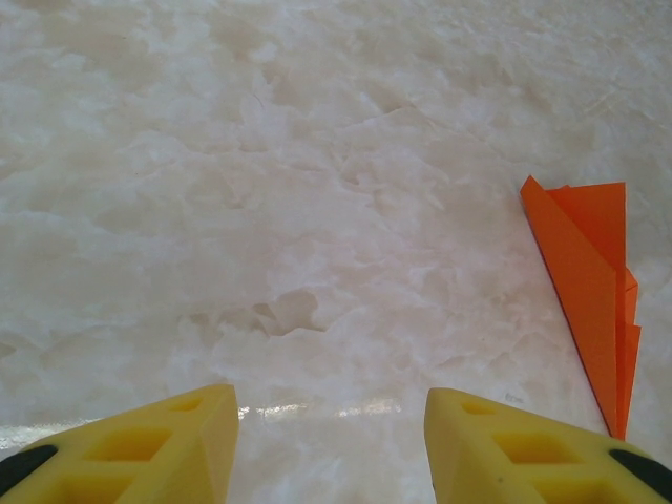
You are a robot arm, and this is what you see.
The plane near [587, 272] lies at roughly 11.2 inches from the camera.
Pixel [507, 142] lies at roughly 14.2 inches from the camera.
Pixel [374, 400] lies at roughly 9.8 inches from the camera.
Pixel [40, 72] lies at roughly 10.2 inches from the camera.
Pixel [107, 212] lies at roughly 9.5 inches from the camera.
